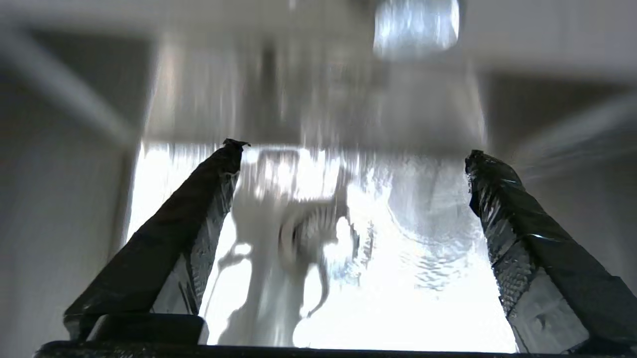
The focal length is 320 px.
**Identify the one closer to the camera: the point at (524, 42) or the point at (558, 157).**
the point at (524, 42)

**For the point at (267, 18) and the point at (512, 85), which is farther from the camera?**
the point at (512, 85)

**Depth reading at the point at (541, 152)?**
32.8 centimetres

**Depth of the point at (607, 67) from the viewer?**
26.0 centimetres

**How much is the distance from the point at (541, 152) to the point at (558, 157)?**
1.5 centimetres

